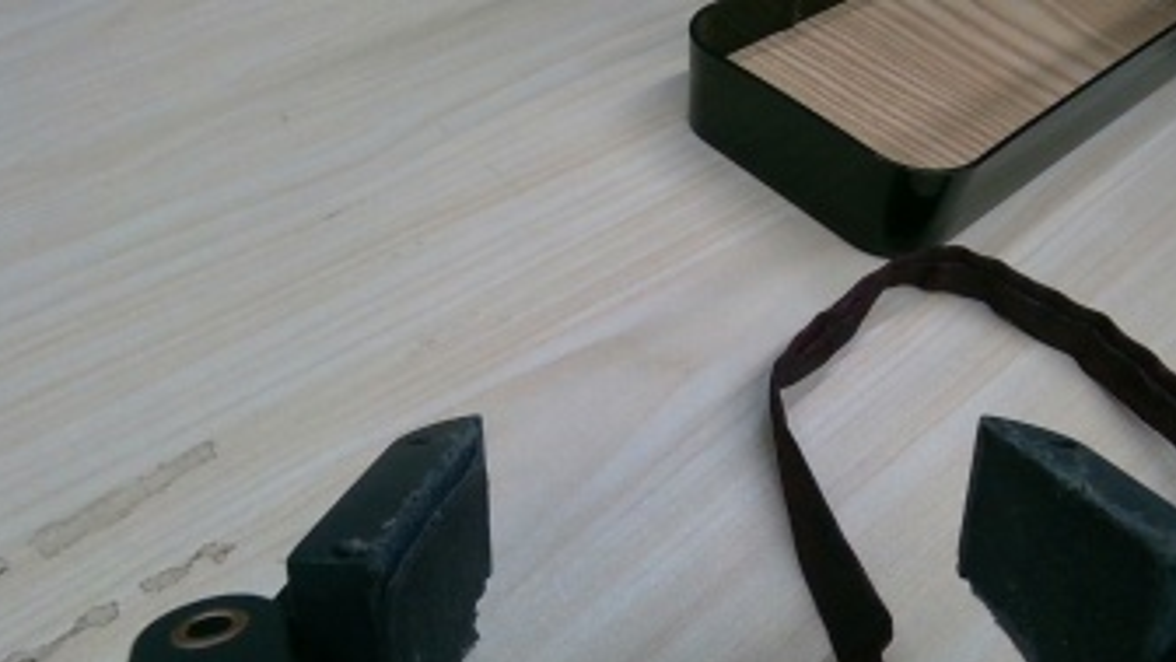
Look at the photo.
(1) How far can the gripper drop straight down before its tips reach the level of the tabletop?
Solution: approximately 5.2 cm
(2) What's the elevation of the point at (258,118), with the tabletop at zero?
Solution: approximately 0.0 cm
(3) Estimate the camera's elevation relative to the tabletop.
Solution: approximately 15.0 cm
